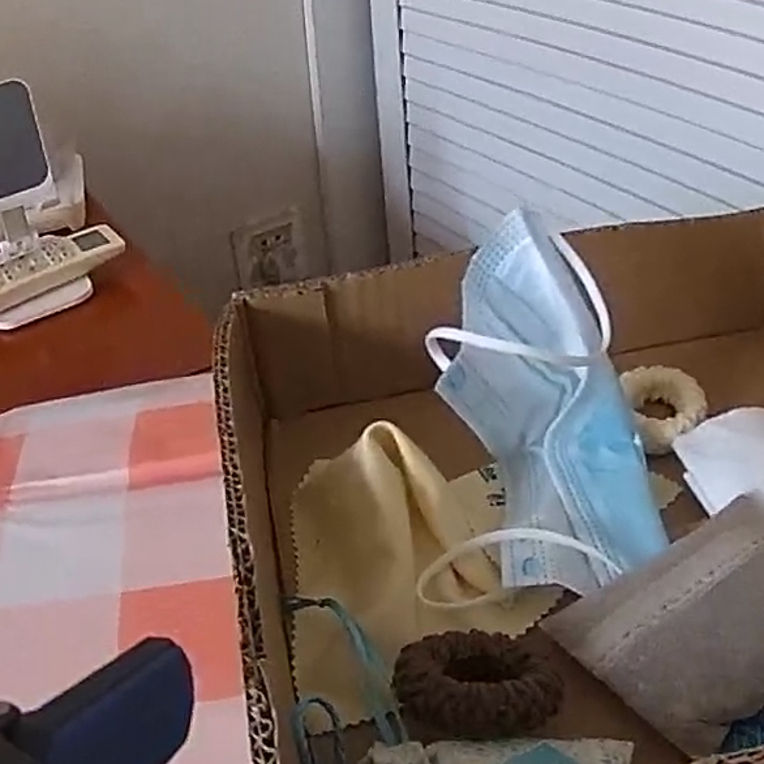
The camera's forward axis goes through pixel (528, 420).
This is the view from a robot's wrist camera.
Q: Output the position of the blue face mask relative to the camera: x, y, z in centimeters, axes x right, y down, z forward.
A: (1.9, -0.1, 32.8)
